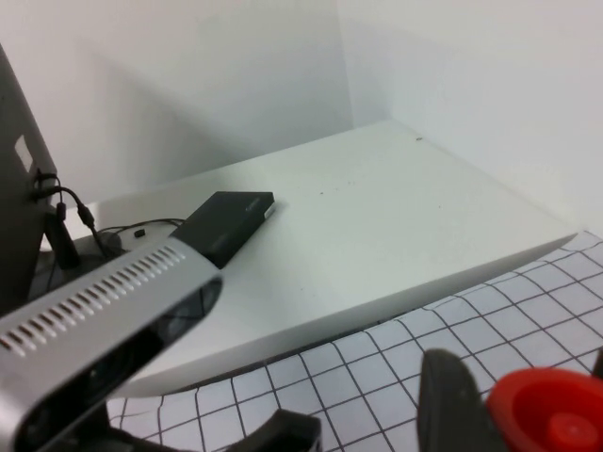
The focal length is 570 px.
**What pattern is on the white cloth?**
It has a grid of thin dark lines.

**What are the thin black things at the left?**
Cables

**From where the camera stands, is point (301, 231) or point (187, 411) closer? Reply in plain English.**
Point (187, 411), it seems.

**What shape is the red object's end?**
Rounded

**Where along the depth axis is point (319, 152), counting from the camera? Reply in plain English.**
111.8 cm.

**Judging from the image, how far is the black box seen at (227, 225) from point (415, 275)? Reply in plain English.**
approx 30.6 cm

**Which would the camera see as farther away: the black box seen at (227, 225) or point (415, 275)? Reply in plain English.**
the black box seen at (227, 225)

